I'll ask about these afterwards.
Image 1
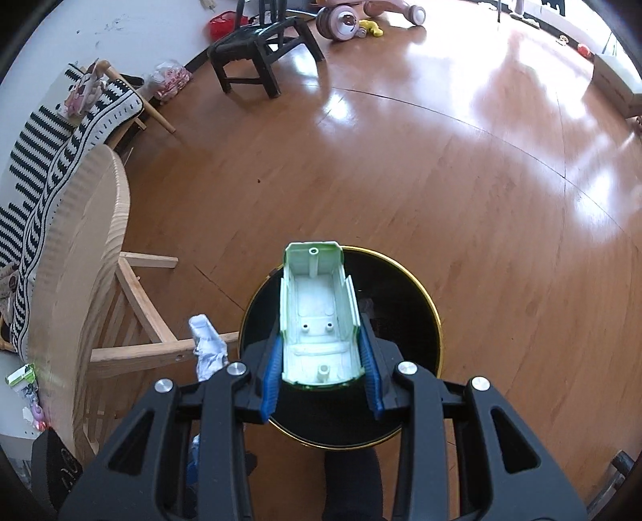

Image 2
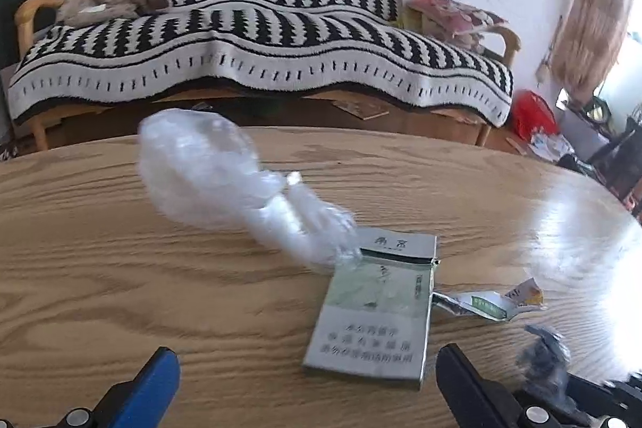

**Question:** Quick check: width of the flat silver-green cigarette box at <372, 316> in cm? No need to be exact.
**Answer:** 6 cm.

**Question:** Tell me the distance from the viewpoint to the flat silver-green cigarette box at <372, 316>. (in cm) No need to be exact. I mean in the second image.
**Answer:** 16 cm.

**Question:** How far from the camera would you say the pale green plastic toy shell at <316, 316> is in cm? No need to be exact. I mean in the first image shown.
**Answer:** 12 cm.

